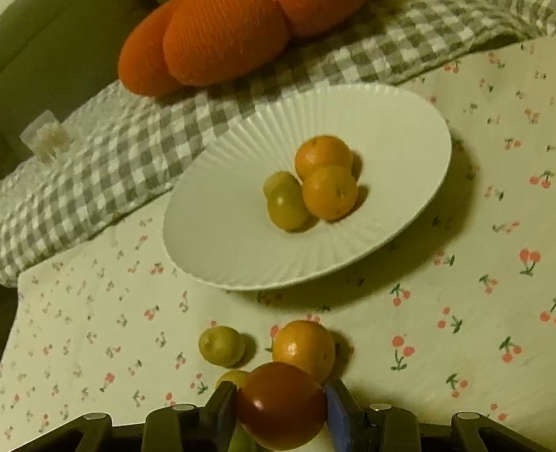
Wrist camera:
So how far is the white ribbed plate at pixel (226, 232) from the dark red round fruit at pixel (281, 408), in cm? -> 18 cm.
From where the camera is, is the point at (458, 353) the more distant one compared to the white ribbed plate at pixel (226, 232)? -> No.
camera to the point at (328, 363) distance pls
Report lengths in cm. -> 19 cm.
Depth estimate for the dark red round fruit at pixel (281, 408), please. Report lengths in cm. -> 12 cm.
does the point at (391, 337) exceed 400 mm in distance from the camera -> No.
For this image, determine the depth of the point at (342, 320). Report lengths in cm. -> 21 cm.
